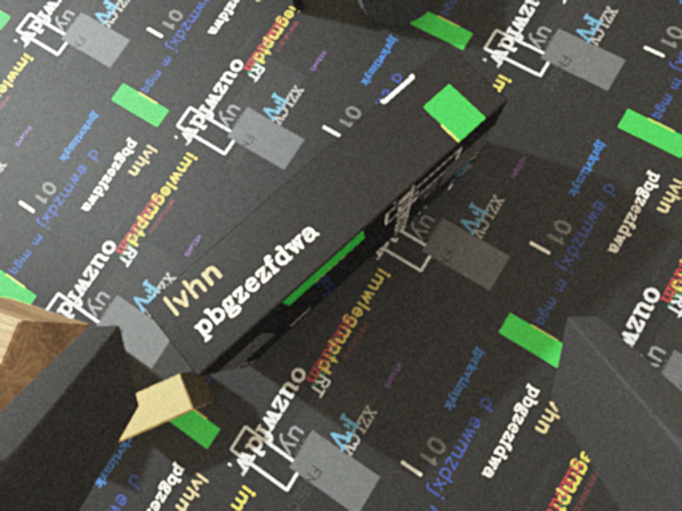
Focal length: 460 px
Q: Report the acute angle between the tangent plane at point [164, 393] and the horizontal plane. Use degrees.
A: 0
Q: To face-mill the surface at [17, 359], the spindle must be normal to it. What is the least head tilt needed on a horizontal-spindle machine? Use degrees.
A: 0
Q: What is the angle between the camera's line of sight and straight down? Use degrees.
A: 11
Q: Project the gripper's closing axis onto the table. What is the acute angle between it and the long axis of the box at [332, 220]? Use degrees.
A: 41
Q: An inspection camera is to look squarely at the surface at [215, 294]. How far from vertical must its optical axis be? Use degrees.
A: 0
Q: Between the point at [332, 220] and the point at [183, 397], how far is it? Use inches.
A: 5.5
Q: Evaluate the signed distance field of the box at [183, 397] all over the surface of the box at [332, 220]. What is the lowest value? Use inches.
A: 1.0
